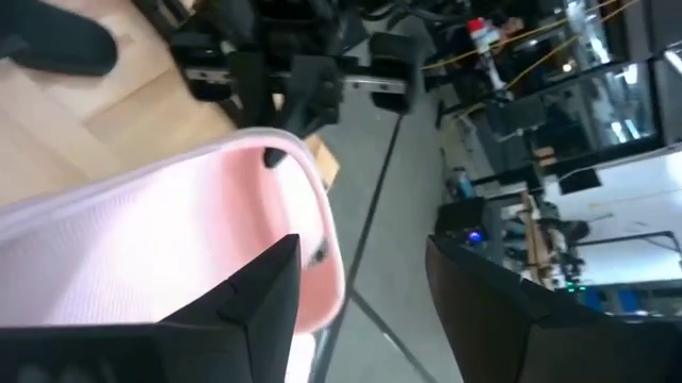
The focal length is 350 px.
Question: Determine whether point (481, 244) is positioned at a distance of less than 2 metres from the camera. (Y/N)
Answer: N

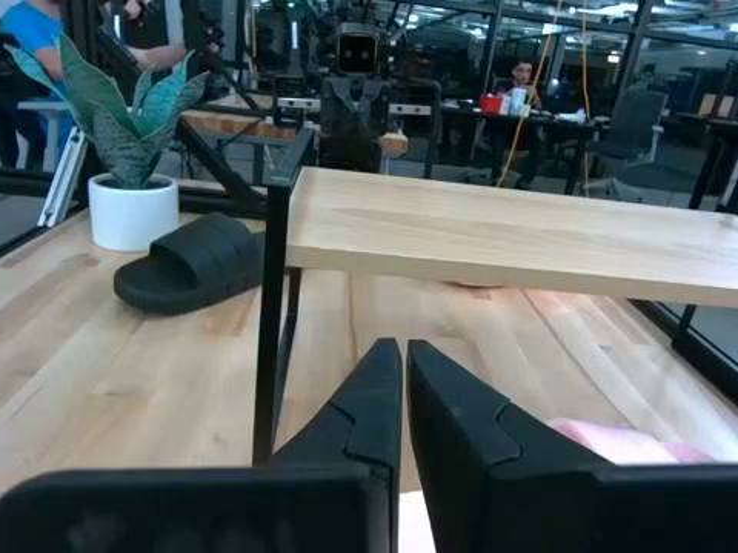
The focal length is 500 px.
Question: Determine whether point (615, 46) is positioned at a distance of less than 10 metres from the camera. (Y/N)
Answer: Y

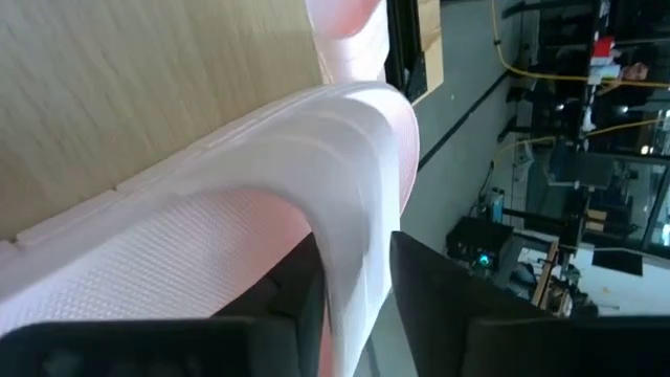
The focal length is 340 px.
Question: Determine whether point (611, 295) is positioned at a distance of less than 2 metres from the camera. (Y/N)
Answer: N

